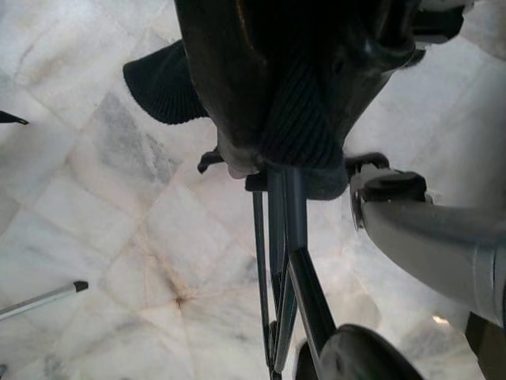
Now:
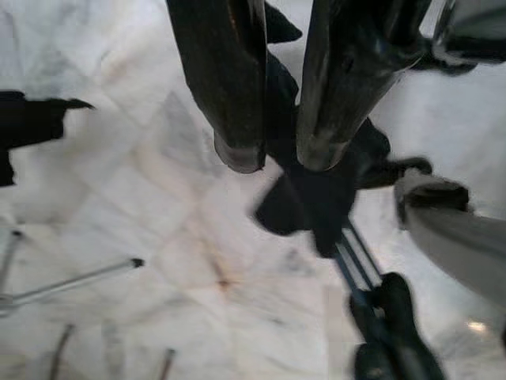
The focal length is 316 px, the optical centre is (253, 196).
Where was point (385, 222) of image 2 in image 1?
[346, 222]
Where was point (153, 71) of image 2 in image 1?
[86, 69]
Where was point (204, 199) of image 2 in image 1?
[152, 209]
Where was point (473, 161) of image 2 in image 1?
[428, 154]
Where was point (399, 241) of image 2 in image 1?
[361, 240]
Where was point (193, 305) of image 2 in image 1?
[147, 328]
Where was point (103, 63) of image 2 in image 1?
[26, 61]
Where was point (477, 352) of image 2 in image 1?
[444, 349]
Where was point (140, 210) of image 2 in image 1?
[80, 225]
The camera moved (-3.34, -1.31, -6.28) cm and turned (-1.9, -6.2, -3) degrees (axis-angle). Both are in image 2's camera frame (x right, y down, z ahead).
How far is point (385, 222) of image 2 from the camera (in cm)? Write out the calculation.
In image 1: (346, 222)
Lens distortion: small
Corrected for the turn = (346, 222) rotated by (1.9, 6.2, 3) degrees = (383, 218)
Parallax in y = 218 - 222 = -4 px, too small to triangulate
Estimated depth ~ 82.1 cm
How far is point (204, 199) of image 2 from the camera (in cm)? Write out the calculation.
In image 1: (152, 209)
Lens distortion: small
Corrected for the turn = (152, 209) rotated by (1.9, 6.2, 3) degrees = (188, 194)
Parallax in x = 188 - 204 = -16 px
Pixels from centre = 188 - 253 = -65 px
Depth = (focal length * move right - pixels from centre * move ahead) / parallax = (316 * (-3.34) - (-65) * (-6.28)) / (-16) = (-1055.44 - 408.2) / (-16) = -1463.64 / (-16) = 91.5 cm
